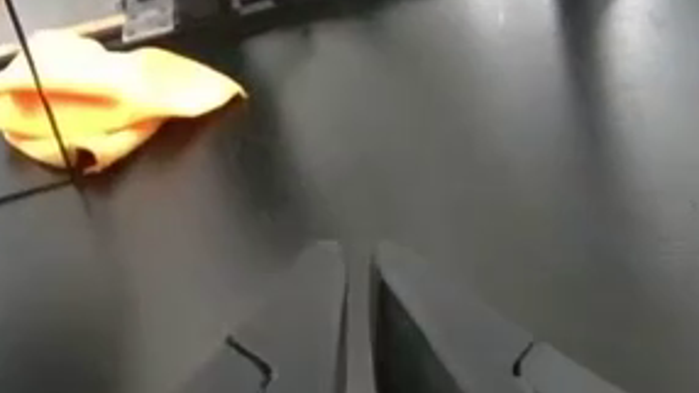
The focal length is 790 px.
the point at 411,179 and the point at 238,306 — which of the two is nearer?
the point at 238,306

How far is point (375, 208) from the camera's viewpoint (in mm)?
440

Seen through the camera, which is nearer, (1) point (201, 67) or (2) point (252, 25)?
(1) point (201, 67)

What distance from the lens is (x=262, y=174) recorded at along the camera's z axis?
1.620 ft

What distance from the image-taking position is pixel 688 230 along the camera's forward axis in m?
0.378

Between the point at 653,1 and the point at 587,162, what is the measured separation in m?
0.233

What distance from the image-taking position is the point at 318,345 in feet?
0.245

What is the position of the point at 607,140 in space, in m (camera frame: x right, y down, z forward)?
(0.144, -0.032, 0.457)

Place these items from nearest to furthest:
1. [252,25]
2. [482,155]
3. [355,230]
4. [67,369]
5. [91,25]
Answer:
[67,369] < [355,230] < [482,155] < [252,25] < [91,25]

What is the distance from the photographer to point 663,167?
424 millimetres

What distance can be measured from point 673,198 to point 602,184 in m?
0.035

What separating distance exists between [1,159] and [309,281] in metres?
0.556

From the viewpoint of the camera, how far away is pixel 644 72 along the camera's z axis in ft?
1.693

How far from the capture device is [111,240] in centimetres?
46.0

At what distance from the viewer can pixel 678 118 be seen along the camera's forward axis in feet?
1.517

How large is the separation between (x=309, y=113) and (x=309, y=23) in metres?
0.187

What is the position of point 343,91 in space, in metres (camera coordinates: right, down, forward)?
(-0.006, -0.077, 0.575)

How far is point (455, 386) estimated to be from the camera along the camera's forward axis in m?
0.071

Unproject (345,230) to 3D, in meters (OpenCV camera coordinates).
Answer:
(-0.003, 0.018, 0.426)

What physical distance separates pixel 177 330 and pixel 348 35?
0.362m

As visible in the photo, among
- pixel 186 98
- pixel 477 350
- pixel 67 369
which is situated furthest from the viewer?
pixel 186 98

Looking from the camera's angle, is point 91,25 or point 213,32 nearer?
point 213,32
